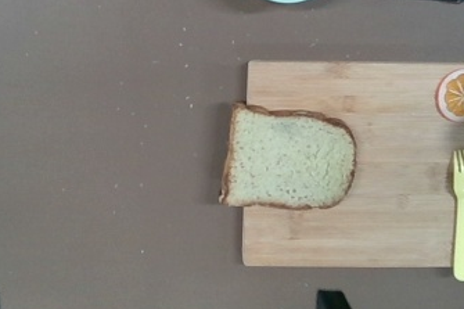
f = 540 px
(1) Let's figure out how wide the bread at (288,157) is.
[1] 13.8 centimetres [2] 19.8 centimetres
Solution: 1
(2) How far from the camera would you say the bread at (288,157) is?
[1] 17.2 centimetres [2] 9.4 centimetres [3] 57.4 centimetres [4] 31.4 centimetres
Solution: 3
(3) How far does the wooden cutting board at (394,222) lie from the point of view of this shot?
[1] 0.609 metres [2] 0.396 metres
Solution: 1
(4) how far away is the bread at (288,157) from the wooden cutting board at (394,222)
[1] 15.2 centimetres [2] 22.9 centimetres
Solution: 1
